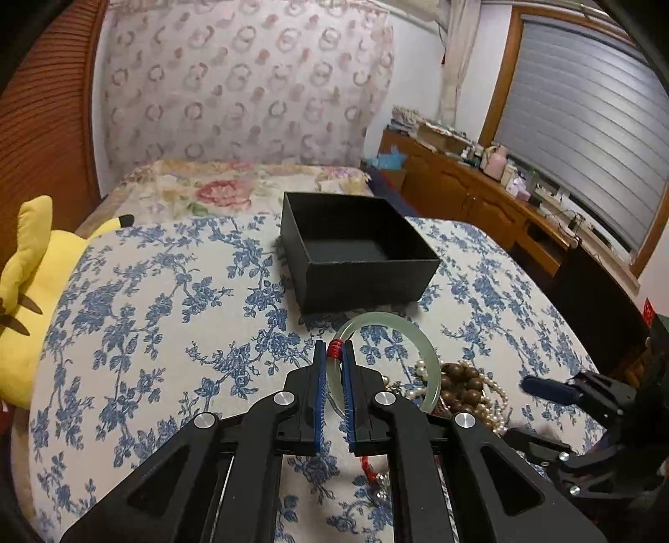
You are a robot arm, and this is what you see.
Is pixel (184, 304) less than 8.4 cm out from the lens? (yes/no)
No

